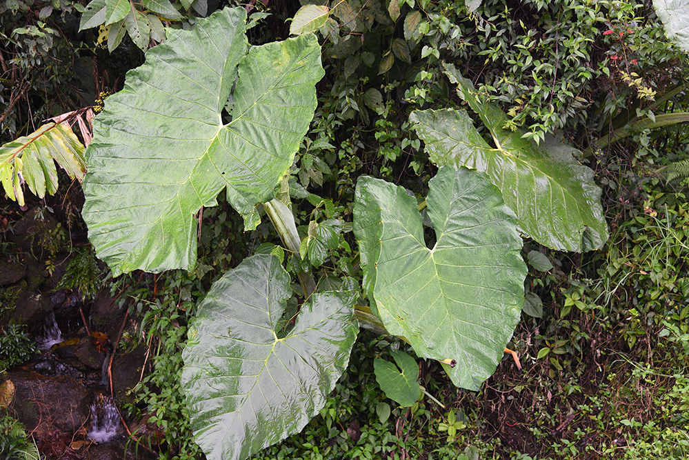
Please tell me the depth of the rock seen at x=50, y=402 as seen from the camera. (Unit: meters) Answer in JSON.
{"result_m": 2.38}
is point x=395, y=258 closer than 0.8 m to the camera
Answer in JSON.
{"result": false}
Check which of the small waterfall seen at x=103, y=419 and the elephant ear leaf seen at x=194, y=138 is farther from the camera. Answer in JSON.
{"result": "small waterfall"}
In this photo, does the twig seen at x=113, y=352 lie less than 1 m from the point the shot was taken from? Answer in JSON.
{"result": false}
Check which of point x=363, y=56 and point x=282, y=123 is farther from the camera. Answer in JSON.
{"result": "point x=363, y=56"}
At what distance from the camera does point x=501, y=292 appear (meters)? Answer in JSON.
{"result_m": 1.42}
